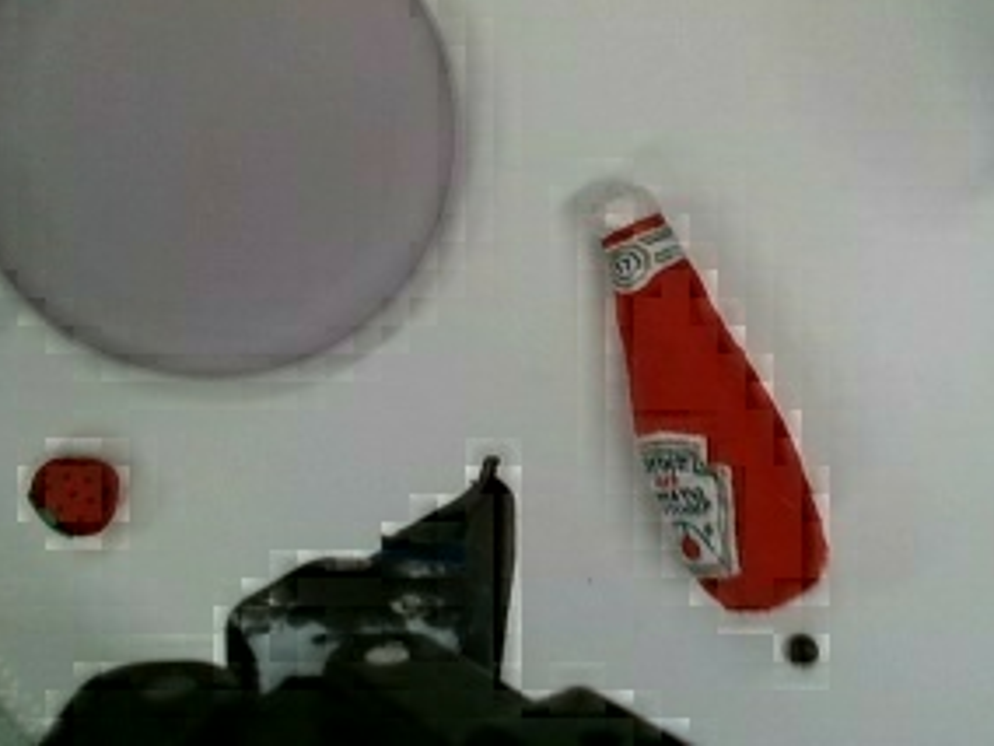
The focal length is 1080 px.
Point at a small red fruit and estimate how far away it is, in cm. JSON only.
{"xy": [75, 485], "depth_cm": 52.3}
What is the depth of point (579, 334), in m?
0.522
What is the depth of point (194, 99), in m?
0.495
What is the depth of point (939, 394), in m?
0.534
